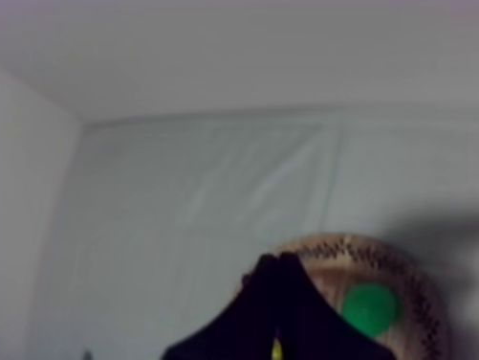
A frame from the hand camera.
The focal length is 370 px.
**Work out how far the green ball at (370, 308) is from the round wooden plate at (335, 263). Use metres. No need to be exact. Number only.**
0.10

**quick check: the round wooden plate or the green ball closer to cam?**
green ball

